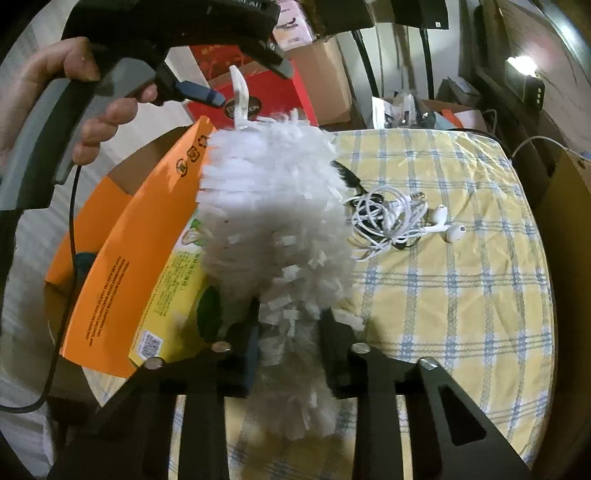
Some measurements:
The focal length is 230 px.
The range from the camera to the desk at pixel <461, 295> is 11.5 centimetres.
In this image, the depth of the spot at pixel <366, 197> is roughly 16.8 centimetres.
A straight line from the desk at pixel <461, 295> to the spot at pixel <437, 118> would be 53.1 centimetres long.
